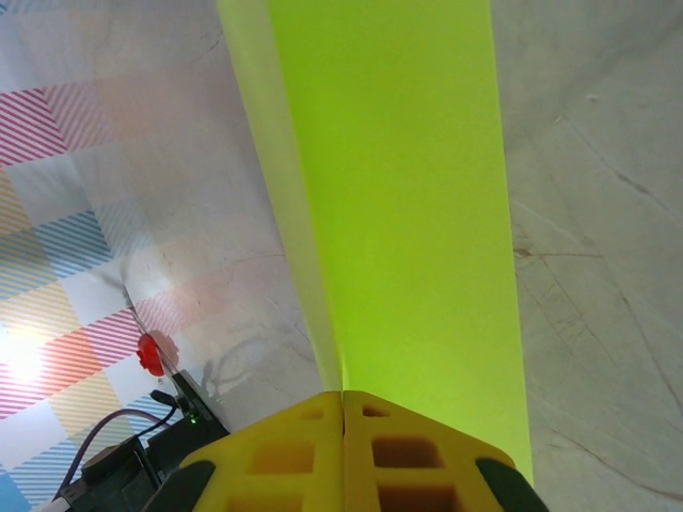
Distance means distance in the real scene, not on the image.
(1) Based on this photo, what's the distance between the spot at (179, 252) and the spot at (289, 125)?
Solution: 20.3 centimetres
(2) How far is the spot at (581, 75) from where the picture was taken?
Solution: 6.4 centimetres
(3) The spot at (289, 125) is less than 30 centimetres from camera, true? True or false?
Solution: true
